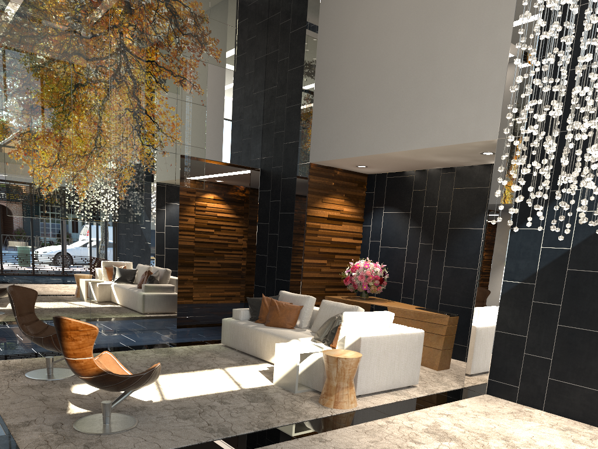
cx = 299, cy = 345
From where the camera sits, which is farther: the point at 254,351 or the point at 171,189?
the point at 171,189

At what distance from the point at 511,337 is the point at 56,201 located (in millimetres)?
5595

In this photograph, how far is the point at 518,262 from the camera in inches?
212

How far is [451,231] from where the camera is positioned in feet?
24.5

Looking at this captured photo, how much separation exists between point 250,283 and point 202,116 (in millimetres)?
3143

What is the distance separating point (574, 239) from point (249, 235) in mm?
5800

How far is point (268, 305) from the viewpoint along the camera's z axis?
6950mm

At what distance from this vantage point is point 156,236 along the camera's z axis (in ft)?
26.2

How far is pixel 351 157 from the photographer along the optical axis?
7183mm

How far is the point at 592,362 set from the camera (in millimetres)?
4865

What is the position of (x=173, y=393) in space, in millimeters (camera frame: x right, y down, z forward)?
(-1240, 476, 4986)

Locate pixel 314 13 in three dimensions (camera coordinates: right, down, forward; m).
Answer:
(0.23, -4.99, 7.56)

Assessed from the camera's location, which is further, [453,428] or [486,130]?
[486,130]

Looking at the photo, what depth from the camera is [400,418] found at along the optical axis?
4715 mm

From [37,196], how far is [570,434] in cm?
637

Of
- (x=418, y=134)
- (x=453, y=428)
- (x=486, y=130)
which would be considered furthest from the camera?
(x=418, y=134)

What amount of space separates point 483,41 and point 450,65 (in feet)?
1.40

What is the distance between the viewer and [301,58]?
788cm

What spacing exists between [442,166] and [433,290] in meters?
1.82

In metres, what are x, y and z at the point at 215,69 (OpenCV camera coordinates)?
(-1.33, -4.42, 8.06)

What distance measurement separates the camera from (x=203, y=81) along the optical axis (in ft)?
23.1

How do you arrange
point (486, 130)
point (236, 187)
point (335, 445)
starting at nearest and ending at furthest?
point (335, 445)
point (486, 130)
point (236, 187)

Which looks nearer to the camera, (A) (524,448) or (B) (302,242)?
(A) (524,448)
